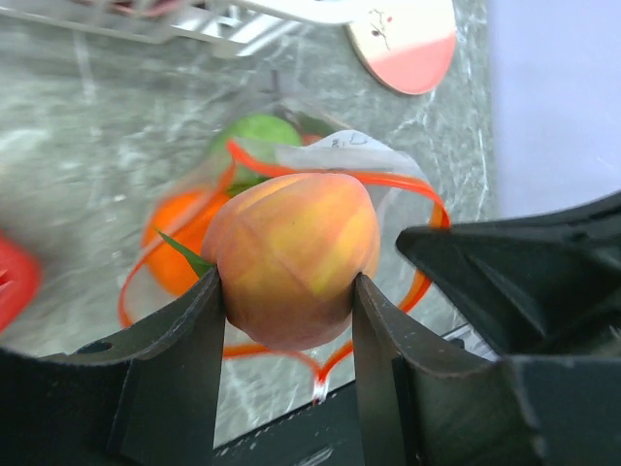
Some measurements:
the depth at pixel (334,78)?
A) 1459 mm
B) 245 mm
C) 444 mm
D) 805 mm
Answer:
C) 444 mm
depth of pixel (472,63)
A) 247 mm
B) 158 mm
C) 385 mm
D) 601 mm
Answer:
D) 601 mm
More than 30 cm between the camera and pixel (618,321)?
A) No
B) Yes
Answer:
A) No
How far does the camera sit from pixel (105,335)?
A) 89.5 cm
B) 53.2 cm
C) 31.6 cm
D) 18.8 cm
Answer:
C) 31.6 cm
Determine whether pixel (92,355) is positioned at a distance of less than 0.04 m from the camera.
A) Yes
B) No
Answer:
B) No
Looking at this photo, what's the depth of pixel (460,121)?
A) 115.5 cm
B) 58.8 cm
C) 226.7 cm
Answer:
B) 58.8 cm
